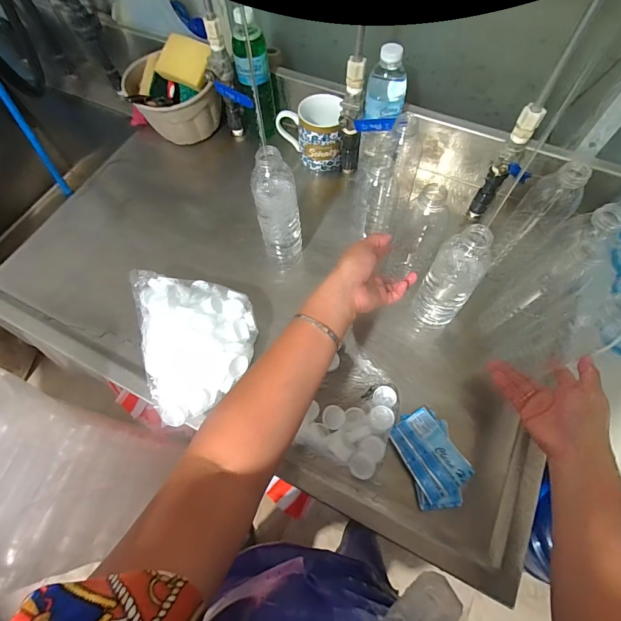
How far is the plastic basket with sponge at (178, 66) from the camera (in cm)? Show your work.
Edges: (172, 33), (172, 143)
Physical size ≈ 21.3 cm
Size in pixels = 143 - 33 = 110 px
Focal length ≈ 360 px
Depth = focal length · physical size / size in pixels = 360 · 21.3 / 110 = 69.7 cm
